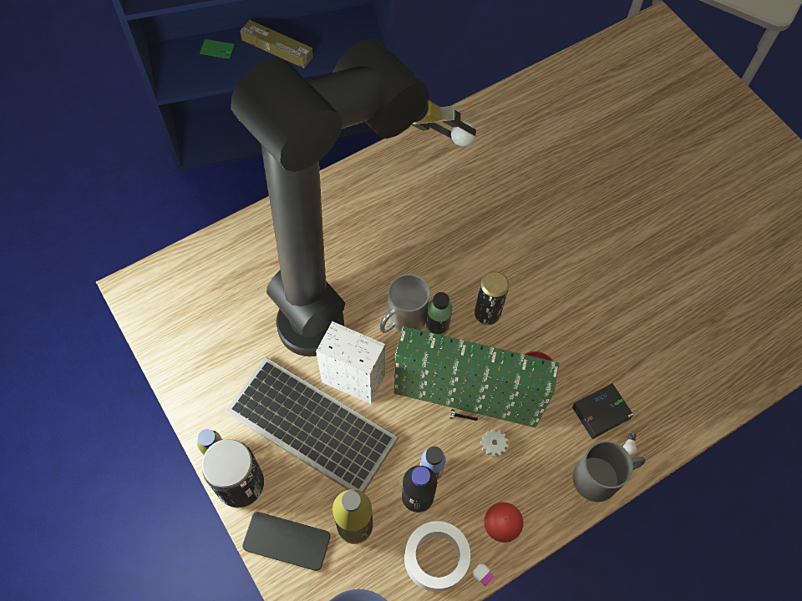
Question: What is the distance between the camera and the spot at pixel [565, 391], in cm? Format: JSON
Answer: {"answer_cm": 163}

Question: Is it the case that the bottle at pixel [434, 460] lies farther from the camera than the spot at pixel [338, 256]? Format: JSON
Answer: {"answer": false}

Question: Straight-line distance, the spot at pixel [378, 347] to the bottle at pixel [434, 460], in cm? Format: JSON
Answer: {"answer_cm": 22}

